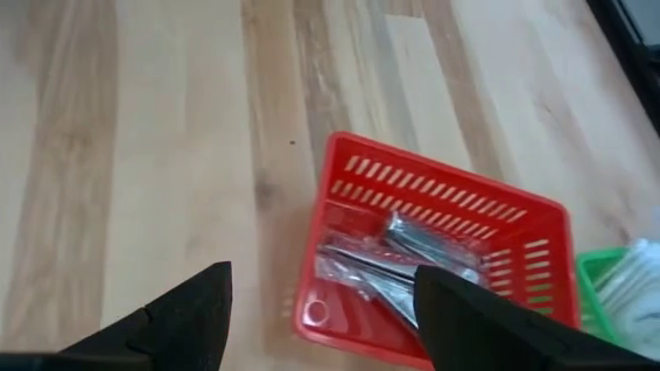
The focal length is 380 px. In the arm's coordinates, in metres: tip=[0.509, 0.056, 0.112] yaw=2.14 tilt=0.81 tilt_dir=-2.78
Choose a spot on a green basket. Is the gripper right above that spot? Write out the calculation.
Green basket: pixel (596, 261)
Spot straight below the gripper: (262, 331)
Error right in the image: about 0.185 m
Error up in the image: about 0.036 m
Image right, in the arm's axes = (cos(yaw), sin(yaw)) = (cos(2.14), sin(2.14)) = (-0.539, 0.842)
Image up, in the arm's axes = (-sin(yaw), cos(yaw)) = (-0.842, -0.539)
Move = error right * image right + error up * image up = 0.185 * (-0.539, 0.842) + 0.036 * (-0.842, -0.539) = (-0.130, 0.136) m
Goal = tip + move = (0.509, 0.056) + (-0.130, 0.136) = (0.379, 0.192) m
Distance to move = sqrt((-0.130)^2 + 0.136^2) = 0.188 m
Lined up (within 0.02 m)? 0.188 >= 0.02, so no
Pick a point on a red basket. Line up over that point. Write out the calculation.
Red basket: pixel (378, 180)
Spot straight below the gripper: (262, 331)
Error right in the image: about 0.063 m
Error up in the image: about 0.086 m
Image right, in the arm's axes = (cos(yaw), sin(yaw)) = (cos(2.14), sin(2.14)) = (-0.539, 0.842)
Image up, in the arm's axes = (-sin(yaw), cos(yaw)) = (-0.842, -0.539)
Move = error right * image right + error up * image up = 0.063 * (-0.539, 0.842) + 0.086 * (-0.842, -0.539) = (-0.106, 0.007) m
Goal = tip + move = (0.509, 0.056) + (-0.106, 0.007) = (0.403, 0.063) m
Distance to move = sqrt((-0.106)^2 + 0.007^2) = 0.106 m
Lined up already (within 0.02 m)? 0.106 >= 0.02, so no
